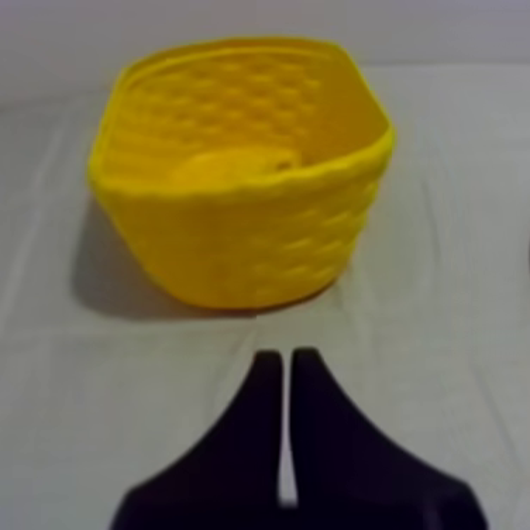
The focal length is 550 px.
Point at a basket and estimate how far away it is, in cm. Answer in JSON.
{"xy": [241, 233], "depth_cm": 31.5}
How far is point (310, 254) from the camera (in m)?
0.35
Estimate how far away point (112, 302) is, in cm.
39.8
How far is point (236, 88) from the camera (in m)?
0.49
